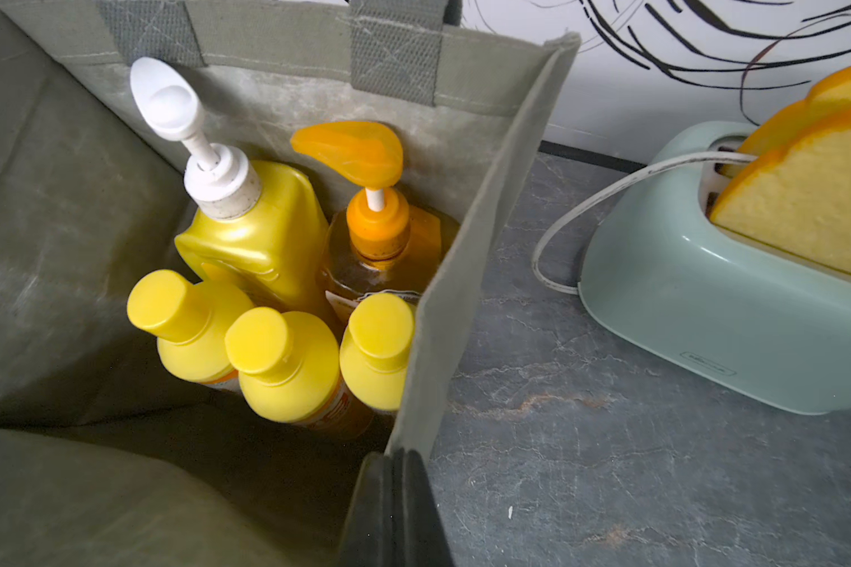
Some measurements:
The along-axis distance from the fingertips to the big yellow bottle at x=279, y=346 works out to 0.064 metres.
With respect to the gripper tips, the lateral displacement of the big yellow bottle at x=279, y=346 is 0.048 metres left.
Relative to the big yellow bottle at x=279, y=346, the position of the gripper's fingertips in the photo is lower.
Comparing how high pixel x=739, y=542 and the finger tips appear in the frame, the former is lower.
